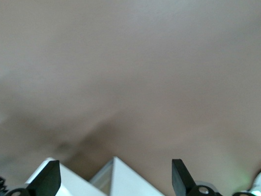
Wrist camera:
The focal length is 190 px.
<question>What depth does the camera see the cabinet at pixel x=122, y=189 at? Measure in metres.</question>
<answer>0.462 m.</answer>
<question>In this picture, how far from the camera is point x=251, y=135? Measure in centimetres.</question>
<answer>55.9 cm.</answer>
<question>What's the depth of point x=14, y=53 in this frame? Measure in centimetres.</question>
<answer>48.5 cm.</answer>
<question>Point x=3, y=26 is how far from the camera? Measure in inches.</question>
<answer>18.3 in.</answer>
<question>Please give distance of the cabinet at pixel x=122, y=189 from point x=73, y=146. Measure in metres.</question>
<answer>0.195 m.</answer>
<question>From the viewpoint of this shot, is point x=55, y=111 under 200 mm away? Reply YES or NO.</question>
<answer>NO.</answer>
